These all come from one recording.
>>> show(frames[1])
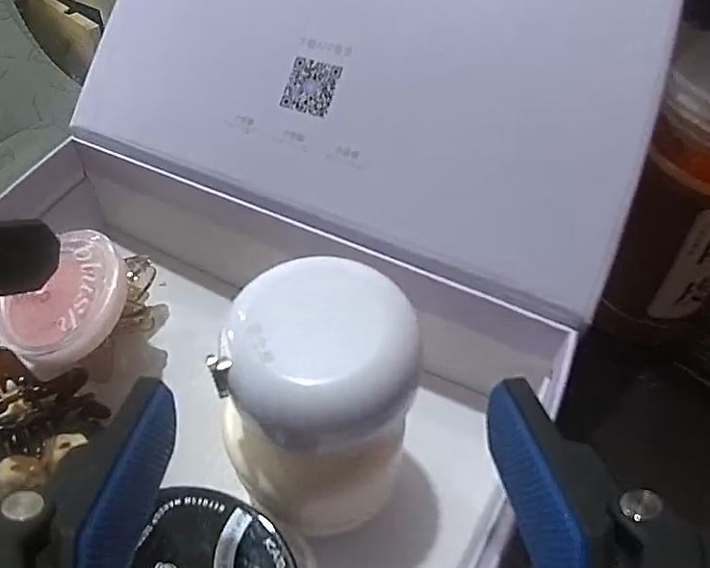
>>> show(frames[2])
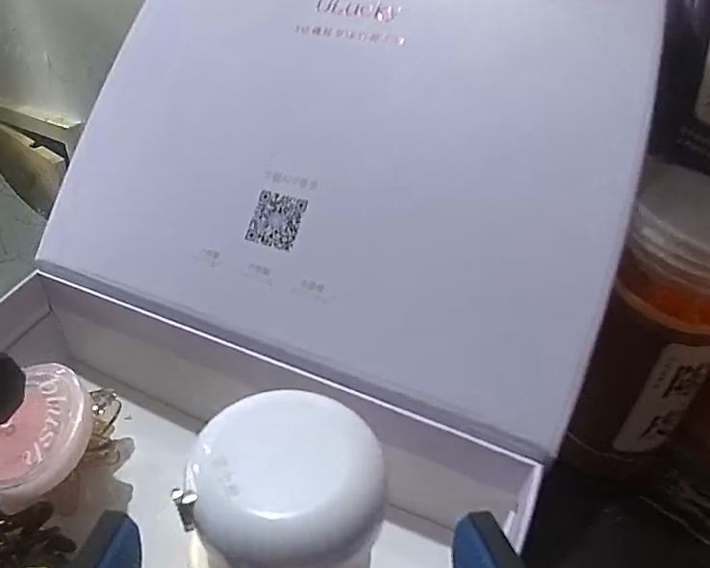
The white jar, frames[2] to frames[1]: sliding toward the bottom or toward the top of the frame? toward the top
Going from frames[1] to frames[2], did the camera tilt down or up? up
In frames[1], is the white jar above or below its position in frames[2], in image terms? above
